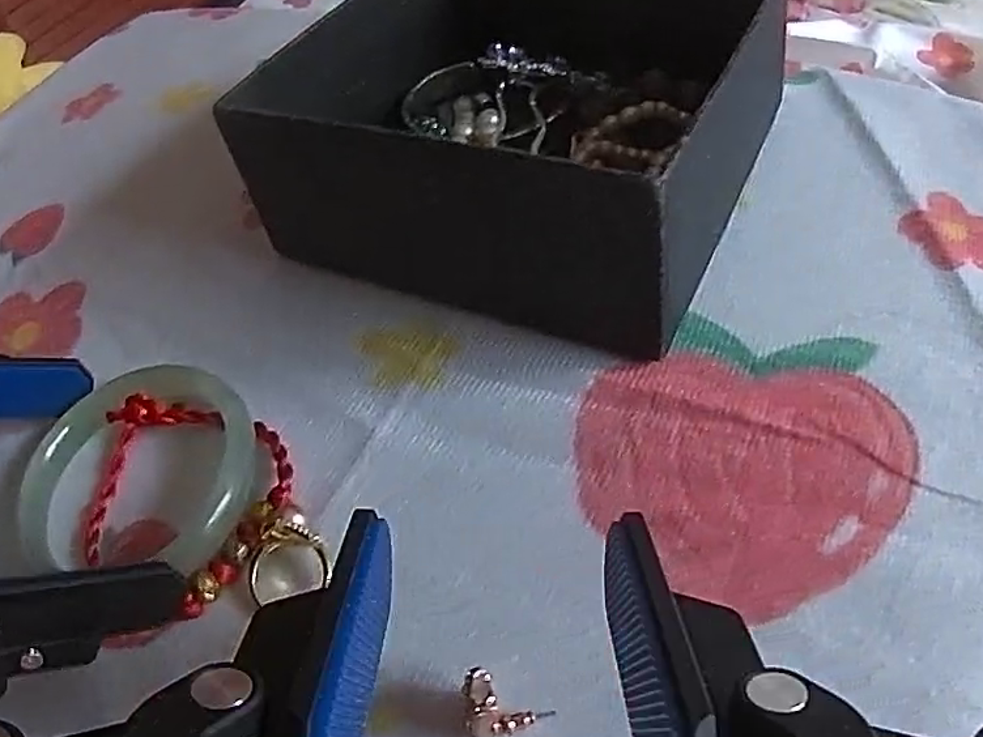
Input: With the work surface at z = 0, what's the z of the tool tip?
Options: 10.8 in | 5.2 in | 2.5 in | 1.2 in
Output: 1.2 in
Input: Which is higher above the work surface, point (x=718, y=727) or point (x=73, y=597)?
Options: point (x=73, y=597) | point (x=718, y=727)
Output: point (x=718, y=727)
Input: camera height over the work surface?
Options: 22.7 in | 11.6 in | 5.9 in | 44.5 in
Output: 5.9 in
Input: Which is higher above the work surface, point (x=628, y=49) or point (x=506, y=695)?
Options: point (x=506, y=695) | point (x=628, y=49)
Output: point (x=628, y=49)
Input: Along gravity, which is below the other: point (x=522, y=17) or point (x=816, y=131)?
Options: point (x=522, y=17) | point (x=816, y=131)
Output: point (x=816, y=131)
